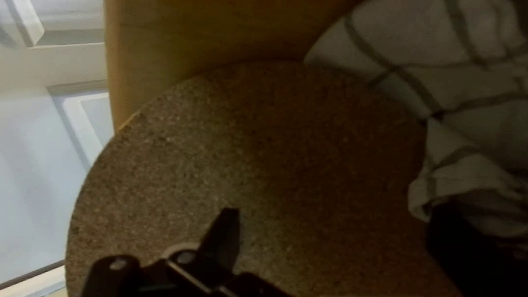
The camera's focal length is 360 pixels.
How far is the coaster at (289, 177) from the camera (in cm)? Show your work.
Real size ≈ 14.1 cm
Opposite edges: (83, 185), (407, 185)
Size in the image = 407 - 83 = 324 px
Distance from the camera = focal length · real size / size in the image = 360 · 14.1 / 324 = 15.7 cm
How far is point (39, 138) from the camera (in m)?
0.644
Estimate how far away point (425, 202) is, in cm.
14.5
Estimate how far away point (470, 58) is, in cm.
13.0
